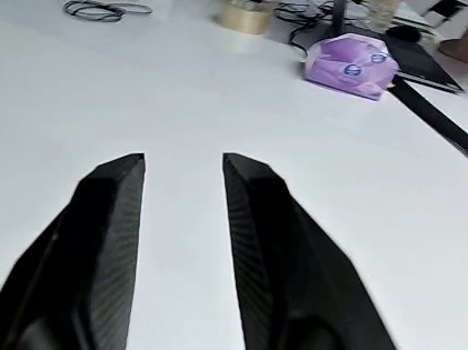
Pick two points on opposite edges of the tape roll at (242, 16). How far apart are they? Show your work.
Physical span: about 10.3 cm
Opposite edges: (222, 10), (269, 23)
Span in the image = sqrt((269 - 222)^2 + (23 - 10)^2) = 49 px
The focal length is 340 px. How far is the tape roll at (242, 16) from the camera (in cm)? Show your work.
Distance from the camera = focal length * physical span / span in the image = 340 * 10.3 / 49 = 71.5 cm
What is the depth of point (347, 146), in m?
0.399
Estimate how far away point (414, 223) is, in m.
0.306
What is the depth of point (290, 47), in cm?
69.1
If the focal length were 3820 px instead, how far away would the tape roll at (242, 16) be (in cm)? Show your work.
Distance from the camera = focal length * physical span / span in the image = 3820 * 10.3 / 49 = 803.0 cm
